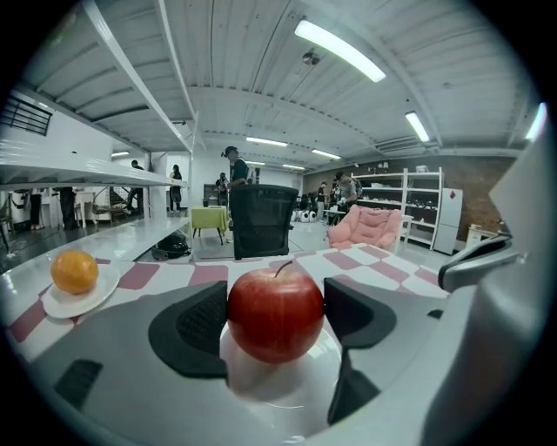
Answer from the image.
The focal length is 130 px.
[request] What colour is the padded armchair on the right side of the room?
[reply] Pink
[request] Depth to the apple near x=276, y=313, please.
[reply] About 0.2 feet
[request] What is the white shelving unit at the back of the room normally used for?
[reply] It is used for storing things and keeping them off the floor.
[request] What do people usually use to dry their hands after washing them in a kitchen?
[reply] A towel
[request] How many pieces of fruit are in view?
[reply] Two
